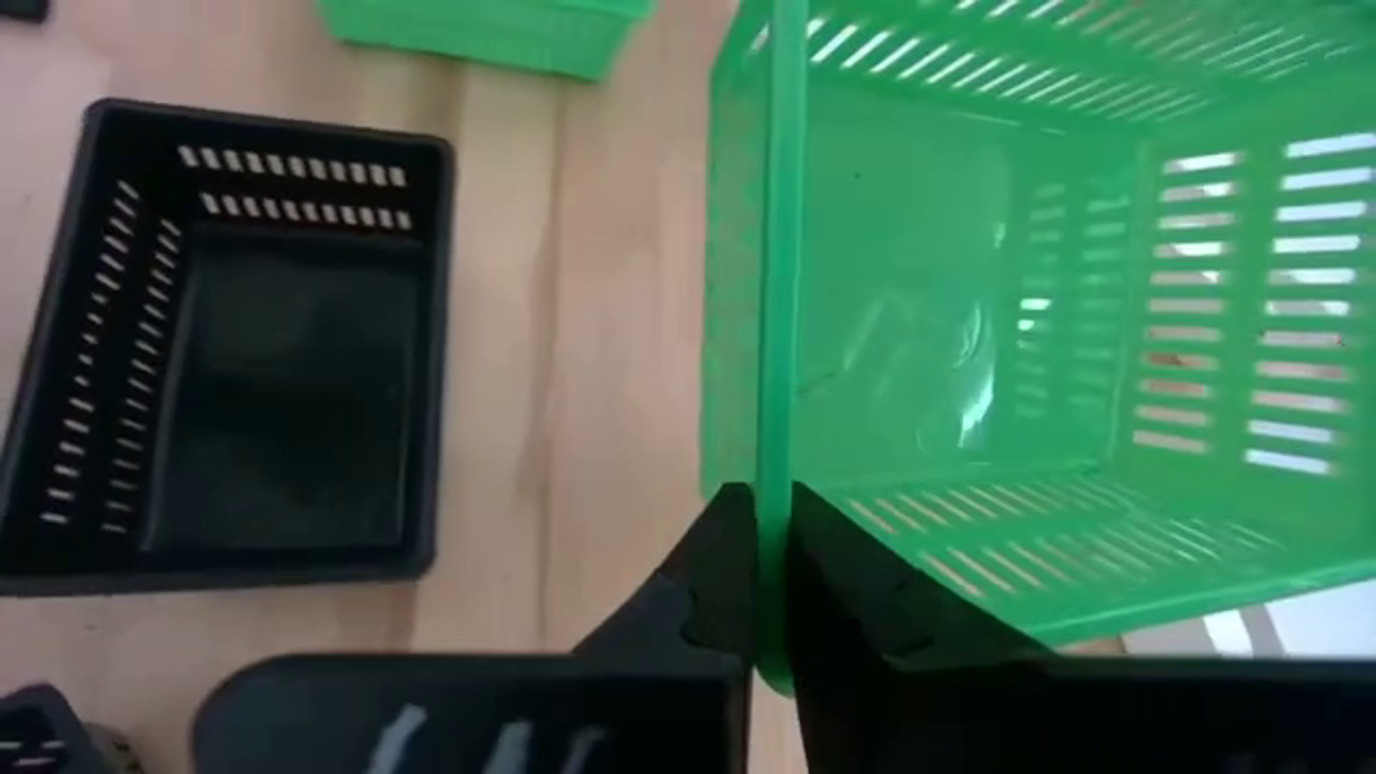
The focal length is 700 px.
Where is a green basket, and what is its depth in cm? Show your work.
Pixel: (551, 35)
Edge pixels: (347, 39), (624, 39)
Apparent size = 624 − 347 = 277 px
Physical size ≈ 12.3 cm
Distance from the camera = focal length × physical size / apparent size = 700 × 12.3 / 277 = 31.1 cm
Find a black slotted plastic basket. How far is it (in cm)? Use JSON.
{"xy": [222, 441], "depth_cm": 24.9}
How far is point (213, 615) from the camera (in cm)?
23.6
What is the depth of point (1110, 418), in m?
0.199
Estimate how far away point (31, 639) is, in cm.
22.2
